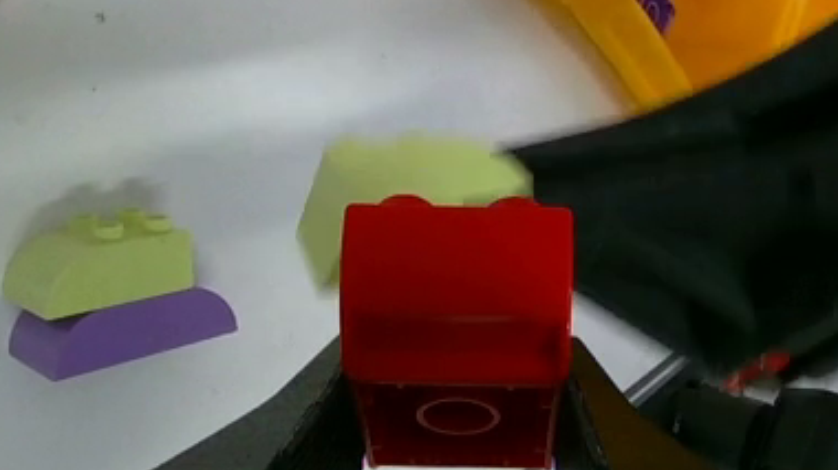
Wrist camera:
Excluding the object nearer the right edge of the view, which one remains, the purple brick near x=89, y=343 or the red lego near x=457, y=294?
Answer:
the purple brick
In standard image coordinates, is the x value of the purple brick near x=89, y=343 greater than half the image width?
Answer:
no
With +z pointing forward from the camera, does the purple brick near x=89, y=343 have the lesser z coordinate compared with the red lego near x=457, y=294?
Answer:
no
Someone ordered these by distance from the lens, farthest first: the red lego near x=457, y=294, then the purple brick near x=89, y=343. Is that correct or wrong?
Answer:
wrong
